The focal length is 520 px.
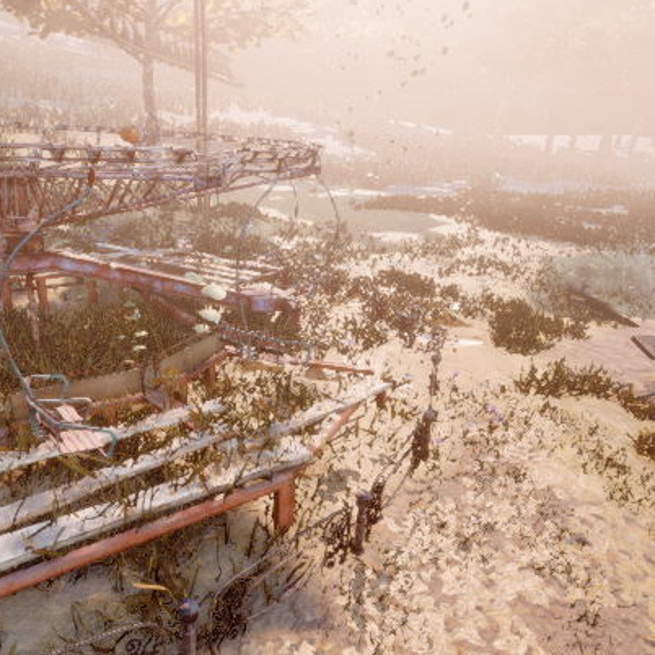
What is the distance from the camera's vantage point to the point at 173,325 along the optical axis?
11.5 meters

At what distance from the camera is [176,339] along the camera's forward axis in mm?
10749

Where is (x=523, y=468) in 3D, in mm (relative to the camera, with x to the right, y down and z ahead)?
(2698, 1902, 7197)

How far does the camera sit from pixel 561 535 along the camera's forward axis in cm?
611

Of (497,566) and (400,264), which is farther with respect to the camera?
(400,264)

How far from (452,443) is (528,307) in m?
7.65

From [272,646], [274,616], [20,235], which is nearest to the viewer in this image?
[272,646]

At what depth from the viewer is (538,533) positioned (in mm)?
6081

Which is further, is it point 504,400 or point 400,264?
point 400,264

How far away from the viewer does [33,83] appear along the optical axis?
4291cm

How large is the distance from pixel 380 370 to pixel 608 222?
2129 centimetres

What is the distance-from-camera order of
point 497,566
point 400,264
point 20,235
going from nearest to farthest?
point 497,566
point 20,235
point 400,264

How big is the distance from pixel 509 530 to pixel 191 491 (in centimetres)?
359

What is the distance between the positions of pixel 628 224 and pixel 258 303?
20330 millimetres

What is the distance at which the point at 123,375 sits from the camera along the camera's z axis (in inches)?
279

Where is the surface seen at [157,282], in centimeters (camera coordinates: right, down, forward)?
(-327, -90, 1016)

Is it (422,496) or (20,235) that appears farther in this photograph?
(20,235)

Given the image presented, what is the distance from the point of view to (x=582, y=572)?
560cm

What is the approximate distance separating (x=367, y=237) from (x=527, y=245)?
6211 mm

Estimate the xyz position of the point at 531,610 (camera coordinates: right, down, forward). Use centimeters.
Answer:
(199, 271, 518)

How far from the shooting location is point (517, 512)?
640 centimetres

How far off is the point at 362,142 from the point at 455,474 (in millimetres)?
47822

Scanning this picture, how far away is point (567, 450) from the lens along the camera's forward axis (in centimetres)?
775
